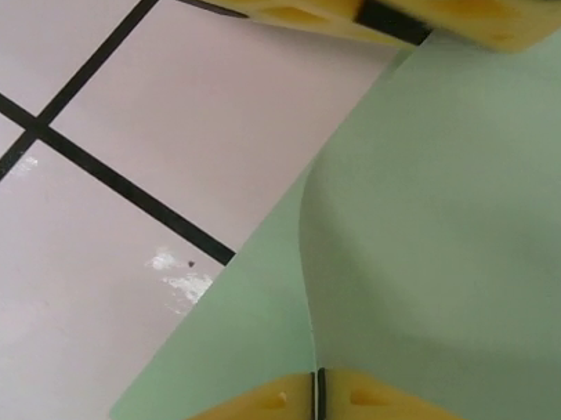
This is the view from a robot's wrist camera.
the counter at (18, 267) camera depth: 5.0 inches
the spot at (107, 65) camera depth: 5.5 inches
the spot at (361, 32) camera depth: 4.0 inches
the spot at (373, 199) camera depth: 5.1 inches
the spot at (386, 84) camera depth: 5.4 inches
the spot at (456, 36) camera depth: 5.5 inches
